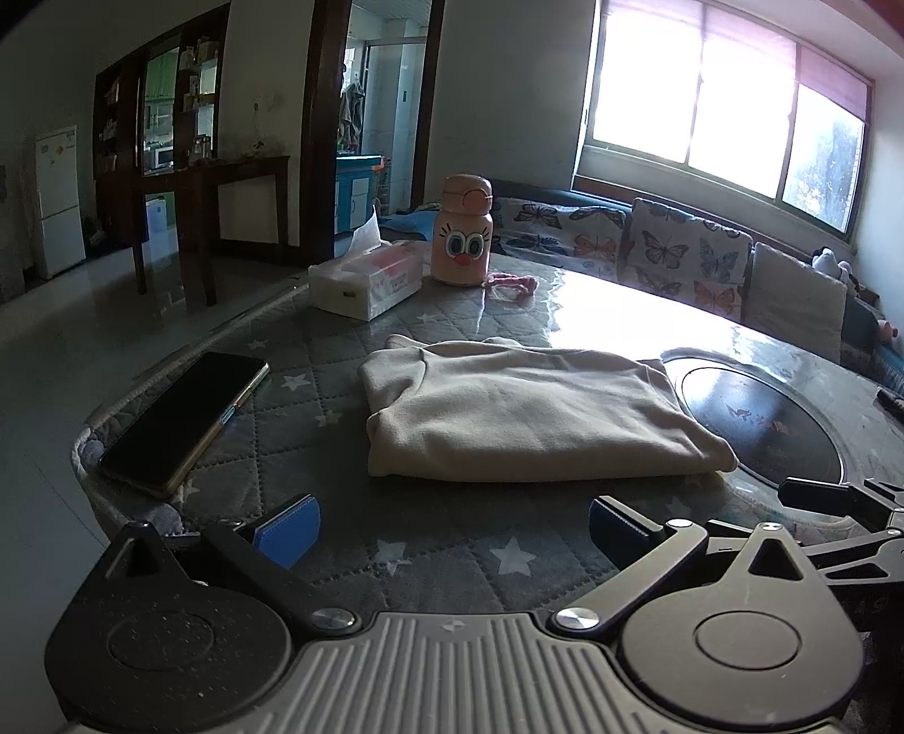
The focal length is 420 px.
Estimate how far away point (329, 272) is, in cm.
43.4
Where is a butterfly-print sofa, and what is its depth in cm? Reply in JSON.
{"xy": [667, 249], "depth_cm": 164.3}
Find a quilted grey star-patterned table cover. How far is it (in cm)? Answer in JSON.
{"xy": [430, 542], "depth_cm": 22.6}
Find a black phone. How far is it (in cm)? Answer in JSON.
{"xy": [187, 418], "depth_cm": 27.1}
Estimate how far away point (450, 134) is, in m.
1.924
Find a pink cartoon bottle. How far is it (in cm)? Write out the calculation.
Location: (462, 229)
Edges: (434, 227), (492, 233)
Apparent size = sqrt((492 - 434)^2 + (233 - 227)^2) = 58 px
Real size ≈ 7.9 cm
Distance = focal length * real size / apparent size = 420 * 7.9 / 58 = 57.2 cm
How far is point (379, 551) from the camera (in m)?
0.218
